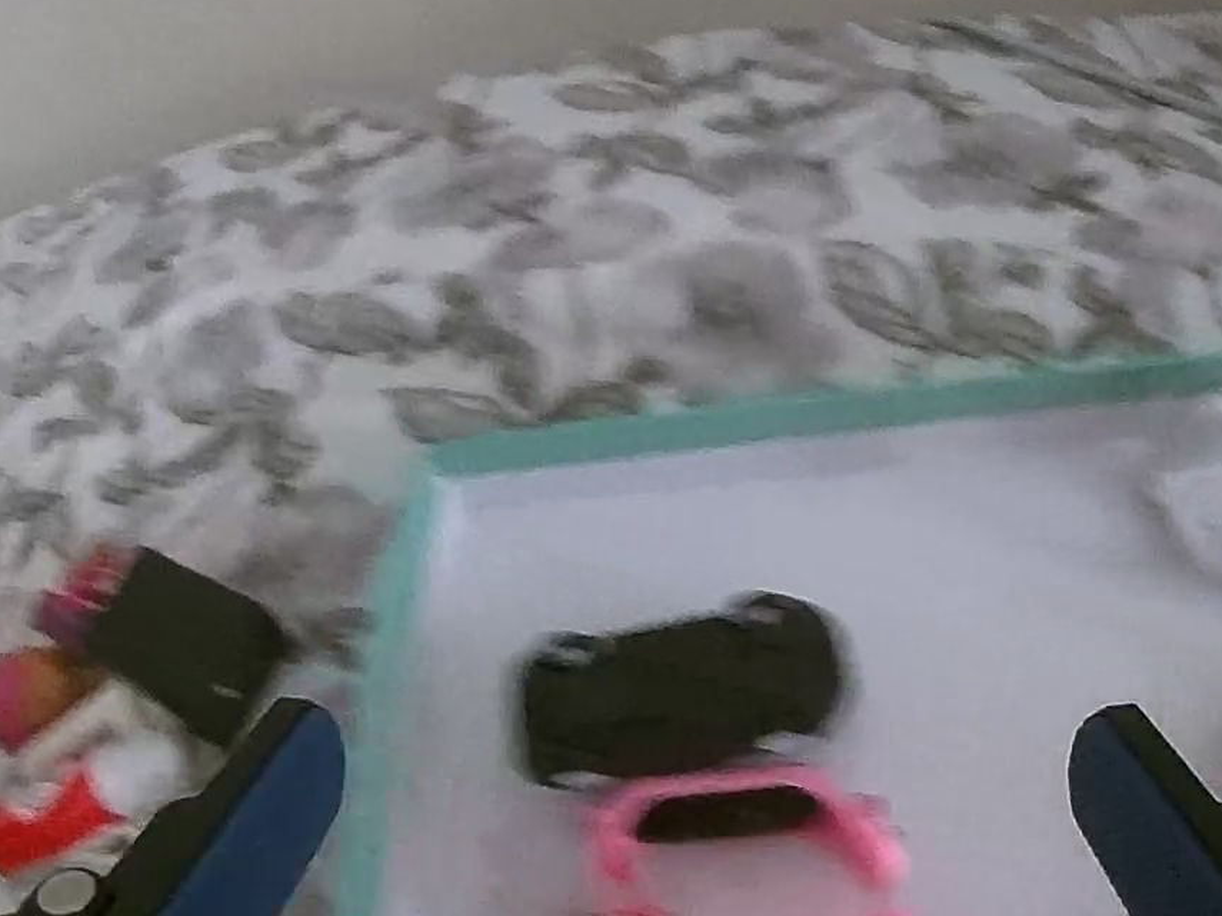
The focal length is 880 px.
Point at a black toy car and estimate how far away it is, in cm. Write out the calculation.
Pixel: (685, 700)
Endpoints: (517, 727), (845, 656)
Size in the image = √((845 − 517)² + (727 − 656)²) = 336 px
Physical size ≈ 7.3 cm
Distance = focal length × physical size ÷ size in the image = 880 × 7.3 ÷ 336 = 19.1 cm
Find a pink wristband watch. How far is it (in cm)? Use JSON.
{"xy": [756, 886], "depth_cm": 17.7}
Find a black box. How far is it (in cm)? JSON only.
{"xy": [192, 629], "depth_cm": 21.1}
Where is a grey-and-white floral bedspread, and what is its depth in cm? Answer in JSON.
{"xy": [685, 243], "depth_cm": 30.4}
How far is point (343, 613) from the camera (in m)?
0.24
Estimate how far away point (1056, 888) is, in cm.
16.3
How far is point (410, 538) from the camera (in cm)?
22.0
